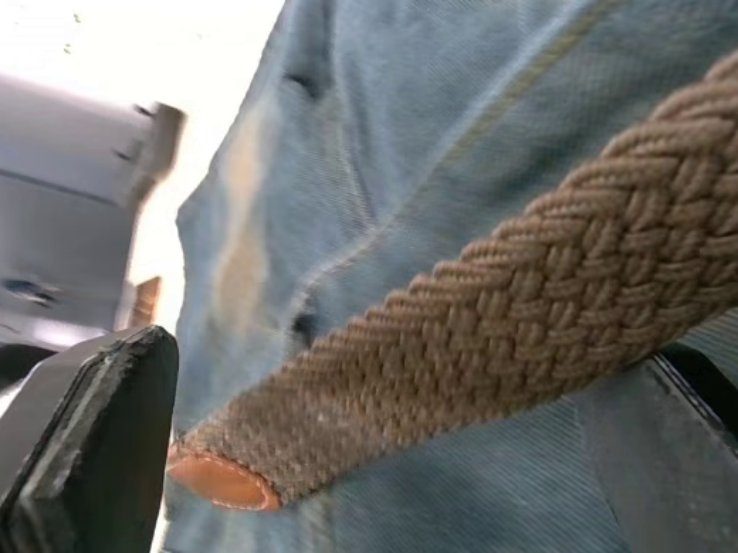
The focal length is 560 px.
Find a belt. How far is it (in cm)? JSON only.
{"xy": [521, 335], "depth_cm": 7.9}
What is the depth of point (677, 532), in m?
0.07
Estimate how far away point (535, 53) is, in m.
0.13
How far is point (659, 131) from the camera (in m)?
0.07
